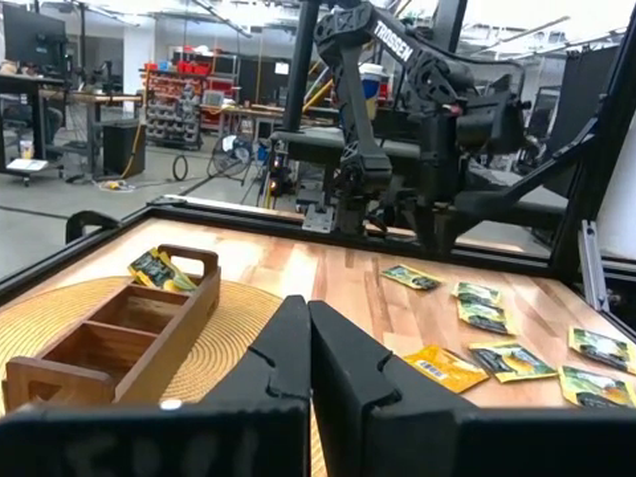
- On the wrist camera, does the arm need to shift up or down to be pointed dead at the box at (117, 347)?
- Down
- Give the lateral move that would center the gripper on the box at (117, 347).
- 14.1 cm to the left
